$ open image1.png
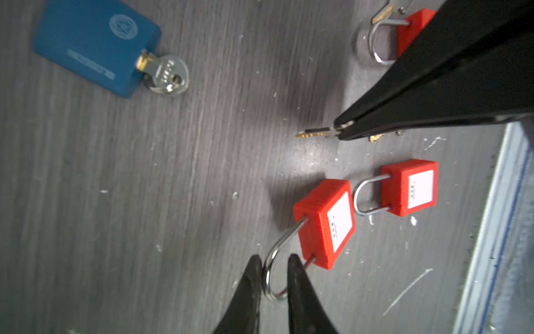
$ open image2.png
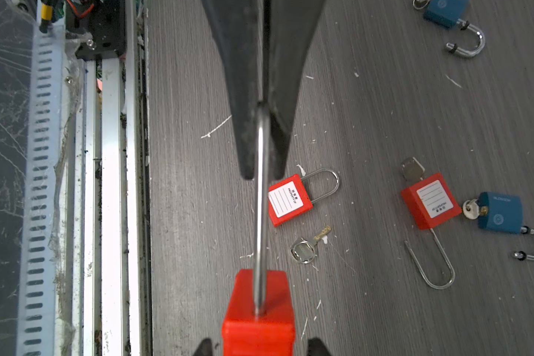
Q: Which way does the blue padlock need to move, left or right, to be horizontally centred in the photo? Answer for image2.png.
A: Left
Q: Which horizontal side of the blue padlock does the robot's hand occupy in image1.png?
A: Right
